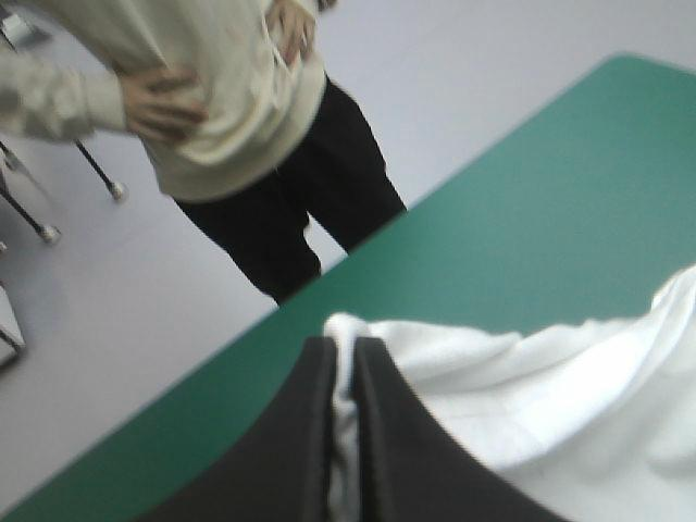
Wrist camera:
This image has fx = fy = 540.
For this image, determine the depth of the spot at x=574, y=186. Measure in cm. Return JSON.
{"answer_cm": 70.8}
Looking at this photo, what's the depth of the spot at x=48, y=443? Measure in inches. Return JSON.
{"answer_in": 68.3}
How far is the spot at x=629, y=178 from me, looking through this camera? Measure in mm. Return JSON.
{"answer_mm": 689}
